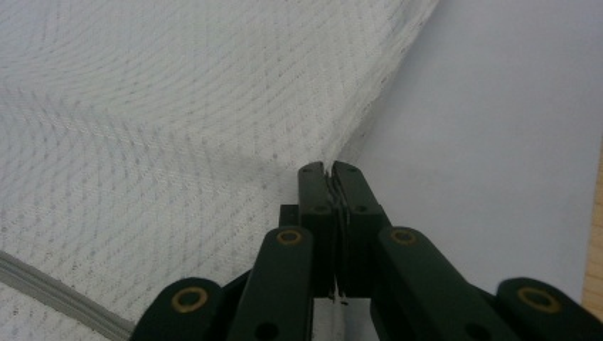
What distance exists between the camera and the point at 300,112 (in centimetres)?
14.8

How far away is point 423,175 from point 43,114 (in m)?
0.19

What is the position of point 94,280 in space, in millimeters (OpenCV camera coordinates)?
(-92, 49, 136)

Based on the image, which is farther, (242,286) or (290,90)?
(290,90)

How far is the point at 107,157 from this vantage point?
0.500 ft

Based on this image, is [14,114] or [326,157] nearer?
[326,157]

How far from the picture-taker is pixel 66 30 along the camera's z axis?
0.18 metres

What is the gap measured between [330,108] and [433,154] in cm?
5.1

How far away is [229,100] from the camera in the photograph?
159mm

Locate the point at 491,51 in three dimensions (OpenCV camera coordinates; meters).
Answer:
(0.094, -0.059, 0.152)

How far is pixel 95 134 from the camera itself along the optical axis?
0.16m

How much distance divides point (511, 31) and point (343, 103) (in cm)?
9.4

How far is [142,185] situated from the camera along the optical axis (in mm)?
147

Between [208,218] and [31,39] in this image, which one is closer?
[208,218]

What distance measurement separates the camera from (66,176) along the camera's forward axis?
0.496 ft

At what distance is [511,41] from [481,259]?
10.8cm

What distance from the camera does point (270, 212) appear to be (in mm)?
126
